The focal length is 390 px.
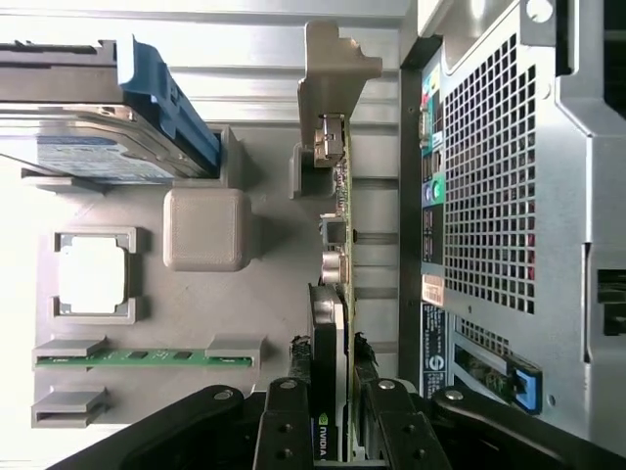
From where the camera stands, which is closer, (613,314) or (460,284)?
(613,314)

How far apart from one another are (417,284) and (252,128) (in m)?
0.160

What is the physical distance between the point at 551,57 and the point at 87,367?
290 millimetres

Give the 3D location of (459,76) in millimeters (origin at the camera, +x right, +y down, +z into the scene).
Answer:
(80, -88, 207)

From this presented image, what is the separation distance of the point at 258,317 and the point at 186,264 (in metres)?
0.147

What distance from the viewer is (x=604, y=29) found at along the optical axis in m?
0.129

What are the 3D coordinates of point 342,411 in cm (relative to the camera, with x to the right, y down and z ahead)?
(1.1, 5.9, 13.3)

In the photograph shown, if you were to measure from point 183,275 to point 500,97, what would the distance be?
21.9 cm

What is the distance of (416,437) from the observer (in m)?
0.080

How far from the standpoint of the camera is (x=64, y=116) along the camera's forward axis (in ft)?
0.419

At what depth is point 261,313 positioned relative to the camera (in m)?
0.273

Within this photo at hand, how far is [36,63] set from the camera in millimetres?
121

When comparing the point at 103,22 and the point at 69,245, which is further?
the point at 103,22

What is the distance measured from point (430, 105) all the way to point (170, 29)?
193 mm

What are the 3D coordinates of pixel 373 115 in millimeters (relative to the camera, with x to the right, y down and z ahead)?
(45, -91, 281)

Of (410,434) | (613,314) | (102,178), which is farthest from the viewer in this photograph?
(102,178)

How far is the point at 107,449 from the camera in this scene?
77mm

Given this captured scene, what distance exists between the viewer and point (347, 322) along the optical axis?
139 mm

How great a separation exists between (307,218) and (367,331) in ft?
0.303

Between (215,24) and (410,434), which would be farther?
(215,24)

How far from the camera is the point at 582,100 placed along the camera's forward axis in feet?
0.416

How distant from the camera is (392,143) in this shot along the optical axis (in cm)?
28.1

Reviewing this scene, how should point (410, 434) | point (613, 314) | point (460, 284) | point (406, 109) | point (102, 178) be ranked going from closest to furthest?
point (410, 434), point (613, 314), point (460, 284), point (102, 178), point (406, 109)
